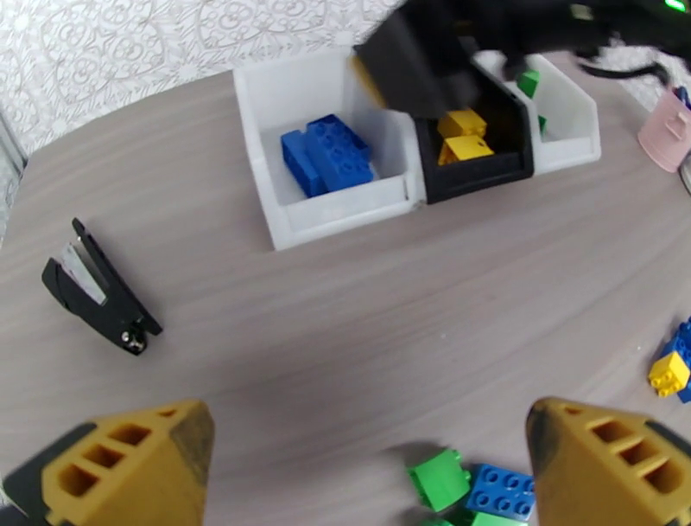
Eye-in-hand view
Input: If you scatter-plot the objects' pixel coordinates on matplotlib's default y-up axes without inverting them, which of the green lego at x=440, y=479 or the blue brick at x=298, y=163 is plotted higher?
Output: the green lego
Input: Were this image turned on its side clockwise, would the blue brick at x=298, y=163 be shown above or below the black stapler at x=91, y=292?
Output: below
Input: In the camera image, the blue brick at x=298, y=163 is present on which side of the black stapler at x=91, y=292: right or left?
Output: right
